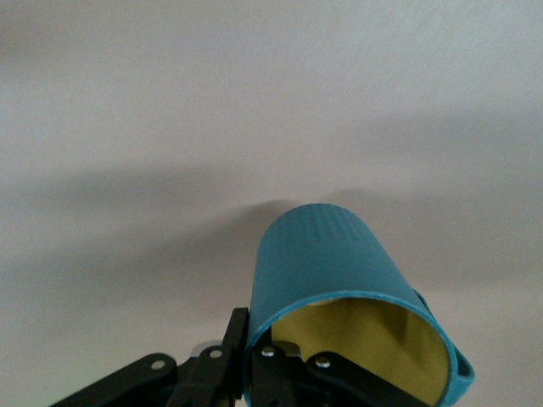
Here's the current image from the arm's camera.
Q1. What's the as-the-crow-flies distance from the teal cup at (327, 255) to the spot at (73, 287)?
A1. about 0.276 m

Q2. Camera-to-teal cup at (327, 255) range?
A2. about 0.145 m

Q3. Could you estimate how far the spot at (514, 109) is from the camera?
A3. about 0.253 m

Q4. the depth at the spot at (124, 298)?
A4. about 0.312 m

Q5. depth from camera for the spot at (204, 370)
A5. about 0.105 m

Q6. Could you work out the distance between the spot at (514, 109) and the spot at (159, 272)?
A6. about 0.327 m

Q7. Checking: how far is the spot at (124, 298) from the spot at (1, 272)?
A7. about 0.115 m

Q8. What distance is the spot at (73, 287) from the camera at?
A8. about 0.309 m

